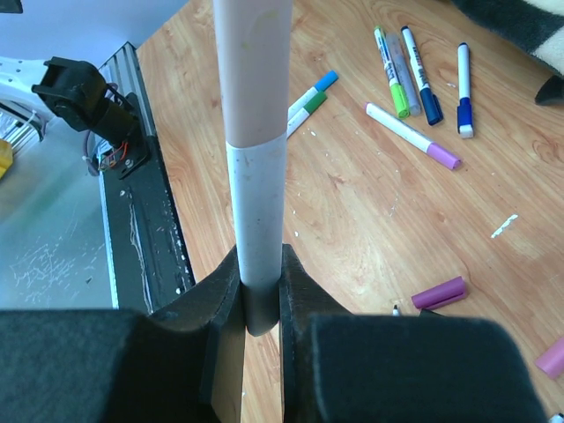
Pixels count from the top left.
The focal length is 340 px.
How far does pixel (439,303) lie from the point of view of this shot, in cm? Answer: 27.0 centimeters.
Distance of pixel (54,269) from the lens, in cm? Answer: I'd say 56.3 centimeters.
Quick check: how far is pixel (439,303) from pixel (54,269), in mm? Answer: 580 millimeters or so.
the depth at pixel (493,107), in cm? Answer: Close to 31.5 centimeters.
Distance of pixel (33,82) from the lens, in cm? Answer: That's 48.9 centimeters.
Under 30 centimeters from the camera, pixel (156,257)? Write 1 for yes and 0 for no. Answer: 0
